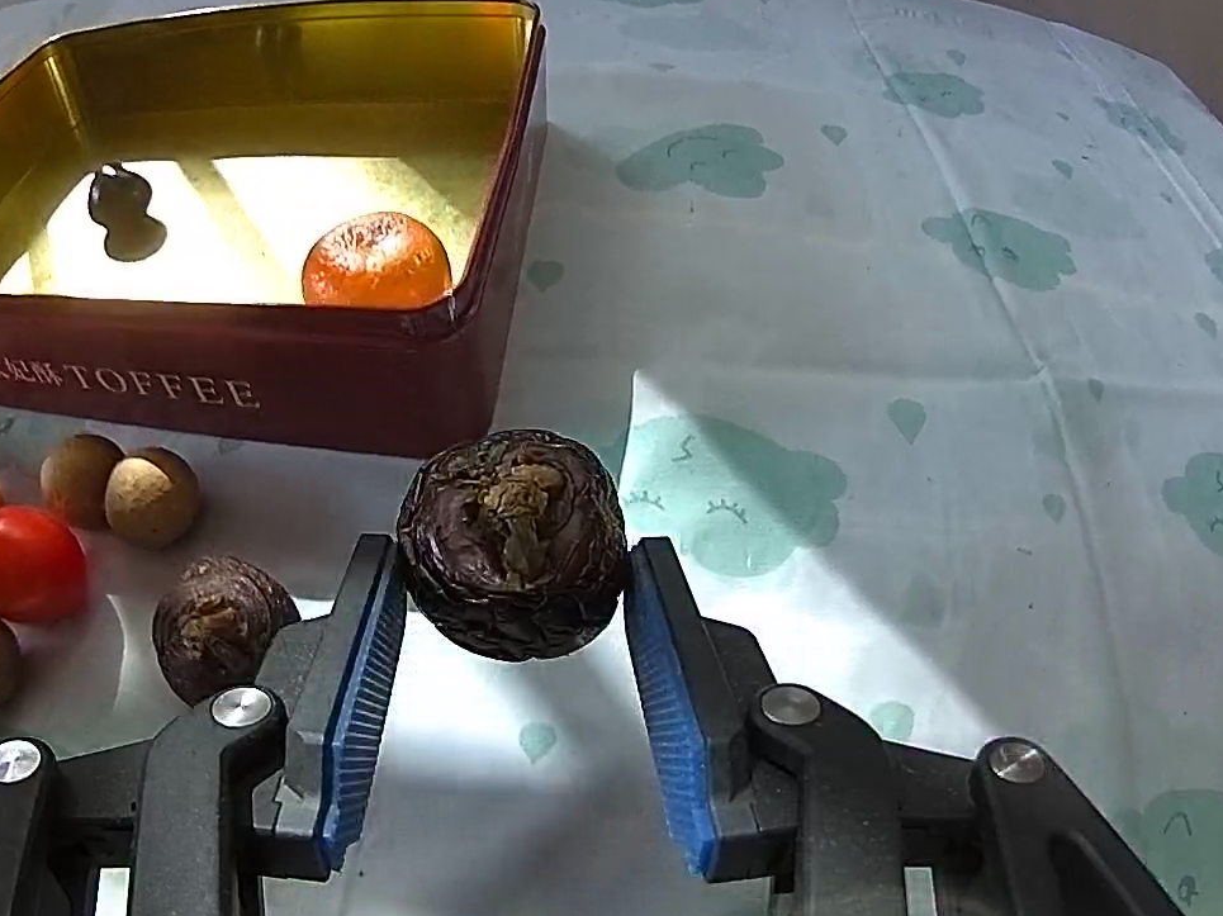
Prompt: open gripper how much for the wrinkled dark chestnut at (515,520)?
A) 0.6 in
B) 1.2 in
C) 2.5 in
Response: B)

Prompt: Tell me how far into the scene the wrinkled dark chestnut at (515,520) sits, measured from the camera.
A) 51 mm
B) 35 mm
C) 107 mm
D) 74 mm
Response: C)

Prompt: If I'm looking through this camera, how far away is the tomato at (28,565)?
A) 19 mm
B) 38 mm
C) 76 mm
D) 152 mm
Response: D)

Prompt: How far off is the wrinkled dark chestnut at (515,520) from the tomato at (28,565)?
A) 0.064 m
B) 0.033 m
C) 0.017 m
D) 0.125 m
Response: D)

